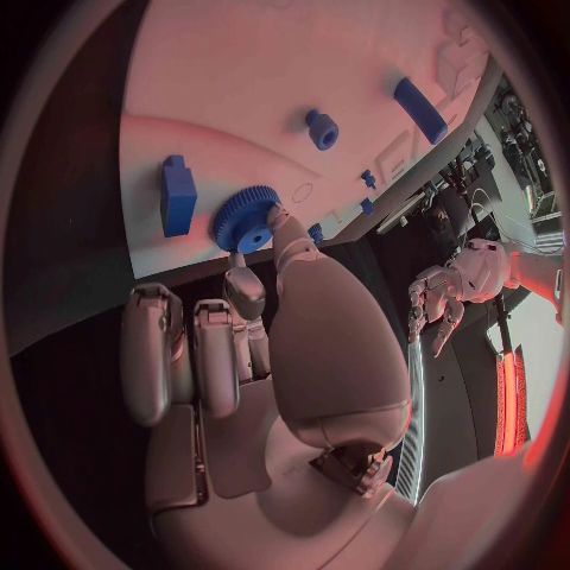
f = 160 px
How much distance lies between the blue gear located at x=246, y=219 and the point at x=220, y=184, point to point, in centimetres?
I'd say 3.0 centimetres.
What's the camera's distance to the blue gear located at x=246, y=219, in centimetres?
The depth is 11.8 centimetres.
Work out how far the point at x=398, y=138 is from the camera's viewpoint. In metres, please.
Estimated at 0.132 metres.
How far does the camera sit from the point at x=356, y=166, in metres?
I'd say 0.153 metres.
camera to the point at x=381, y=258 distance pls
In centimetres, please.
I'd estimate 216.3 centimetres.
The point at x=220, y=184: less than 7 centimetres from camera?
Nope.
